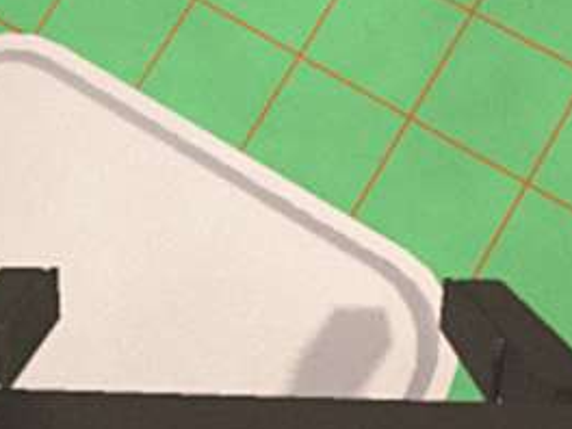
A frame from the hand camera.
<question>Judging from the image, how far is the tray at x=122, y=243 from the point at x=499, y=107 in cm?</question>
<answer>About 12.3 cm</answer>
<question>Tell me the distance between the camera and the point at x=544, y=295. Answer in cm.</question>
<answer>About 18.1 cm</answer>
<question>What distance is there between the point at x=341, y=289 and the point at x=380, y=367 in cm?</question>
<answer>About 2.4 cm</answer>
